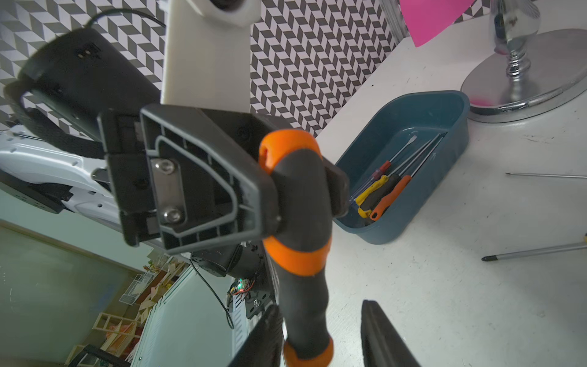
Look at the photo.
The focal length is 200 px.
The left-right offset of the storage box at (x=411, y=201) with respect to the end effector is 129 mm to the right.
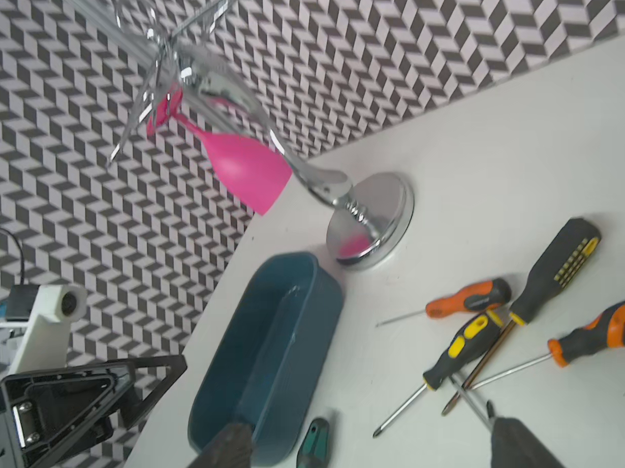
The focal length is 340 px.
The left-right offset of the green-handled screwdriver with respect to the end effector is 37 mm to the left.
